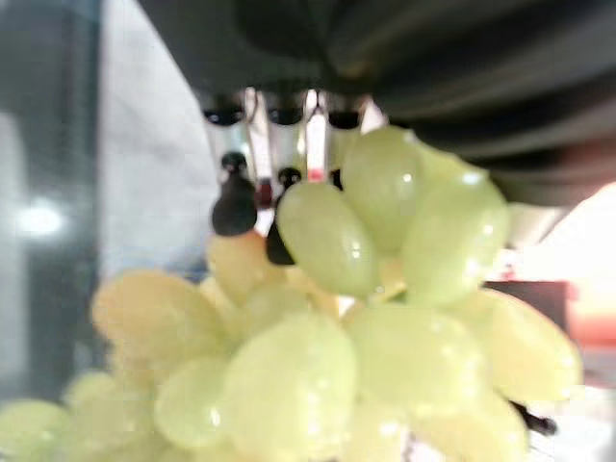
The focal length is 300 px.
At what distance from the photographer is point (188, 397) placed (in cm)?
6.7

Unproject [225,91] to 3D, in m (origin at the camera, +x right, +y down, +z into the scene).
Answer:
(-0.023, -0.043, 0.081)

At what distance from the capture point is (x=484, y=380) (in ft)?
0.21

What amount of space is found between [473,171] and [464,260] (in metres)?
0.02

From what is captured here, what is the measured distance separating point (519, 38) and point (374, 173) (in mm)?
41

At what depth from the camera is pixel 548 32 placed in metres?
0.04

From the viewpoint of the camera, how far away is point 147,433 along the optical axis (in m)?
0.07

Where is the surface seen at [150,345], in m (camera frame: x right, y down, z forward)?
(-0.038, 0.022, 0.071)

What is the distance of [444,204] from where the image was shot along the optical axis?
7.1 cm

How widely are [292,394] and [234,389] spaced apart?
1.4 centimetres

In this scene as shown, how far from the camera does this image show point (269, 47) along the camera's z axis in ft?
0.21

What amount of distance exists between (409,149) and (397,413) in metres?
0.06

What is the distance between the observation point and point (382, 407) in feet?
0.22

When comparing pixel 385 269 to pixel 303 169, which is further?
pixel 303 169

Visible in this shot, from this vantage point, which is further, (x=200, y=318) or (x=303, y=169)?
(x=303, y=169)

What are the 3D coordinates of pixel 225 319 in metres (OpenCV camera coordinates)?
(-0.023, 0.018, 0.079)

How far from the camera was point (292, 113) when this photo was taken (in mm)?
96

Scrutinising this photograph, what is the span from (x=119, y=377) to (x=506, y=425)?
0.299ft

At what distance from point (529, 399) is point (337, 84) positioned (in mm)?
86

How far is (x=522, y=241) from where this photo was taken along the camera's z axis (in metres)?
0.08
